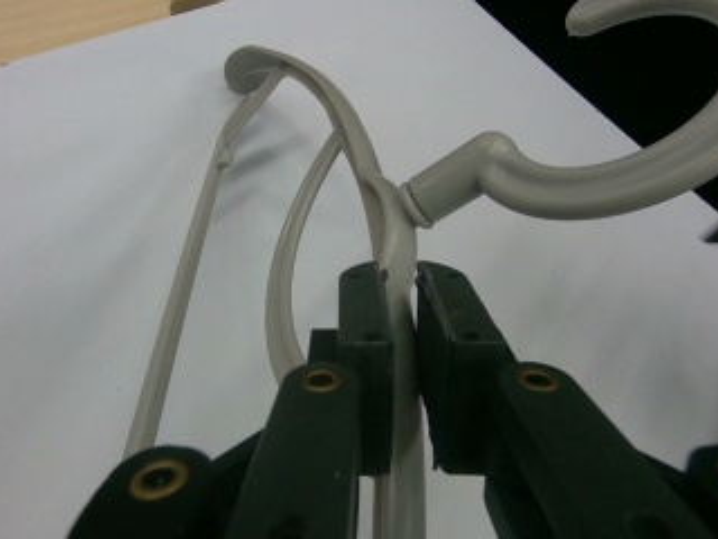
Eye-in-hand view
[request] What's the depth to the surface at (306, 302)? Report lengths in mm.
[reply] It's roughly 261mm from the lens.
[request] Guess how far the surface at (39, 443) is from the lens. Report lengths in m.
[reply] The surface at (39, 443) sits about 0.213m away.
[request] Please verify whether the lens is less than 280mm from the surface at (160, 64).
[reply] Nope.
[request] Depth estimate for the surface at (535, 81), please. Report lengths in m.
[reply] 0.381m from the camera.
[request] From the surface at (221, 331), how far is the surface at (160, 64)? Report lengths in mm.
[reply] Straight line: 236mm.
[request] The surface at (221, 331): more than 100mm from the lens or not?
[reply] Yep.
